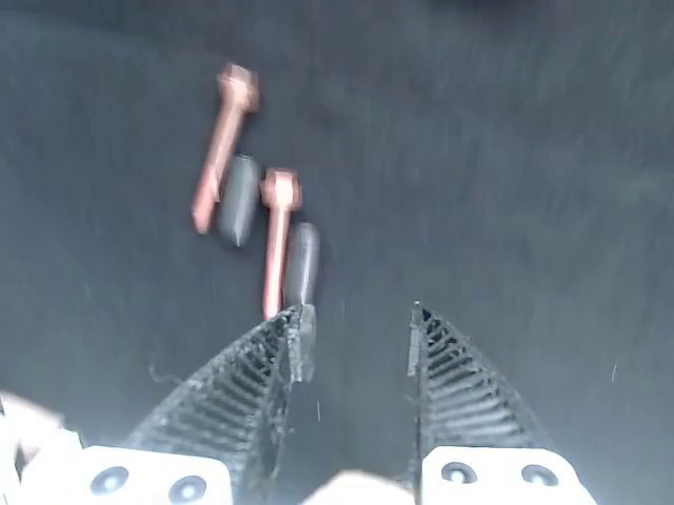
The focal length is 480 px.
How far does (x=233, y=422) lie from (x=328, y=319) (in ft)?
0.59

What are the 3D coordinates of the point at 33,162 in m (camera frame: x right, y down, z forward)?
(-0.164, -0.046, 0.263)

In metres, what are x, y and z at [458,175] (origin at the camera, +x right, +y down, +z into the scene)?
(0.064, -0.036, 0.242)

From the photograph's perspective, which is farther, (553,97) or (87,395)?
(87,395)

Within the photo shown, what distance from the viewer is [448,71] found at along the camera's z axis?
23.1 centimetres

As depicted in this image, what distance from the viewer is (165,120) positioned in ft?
0.82

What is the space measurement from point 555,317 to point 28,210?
11.58 inches

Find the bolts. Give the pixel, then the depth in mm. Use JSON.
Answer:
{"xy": [226, 147], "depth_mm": 247}

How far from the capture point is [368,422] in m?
0.28

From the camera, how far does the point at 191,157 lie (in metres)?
0.25

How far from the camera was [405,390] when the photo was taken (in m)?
0.27

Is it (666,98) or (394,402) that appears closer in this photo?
(666,98)

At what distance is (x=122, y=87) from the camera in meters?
0.25

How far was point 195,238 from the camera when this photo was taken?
0.867 ft

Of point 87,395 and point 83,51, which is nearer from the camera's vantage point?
point 83,51

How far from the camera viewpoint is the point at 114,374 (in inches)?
11.41

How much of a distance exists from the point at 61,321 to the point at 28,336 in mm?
24

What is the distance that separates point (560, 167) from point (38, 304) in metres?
0.30
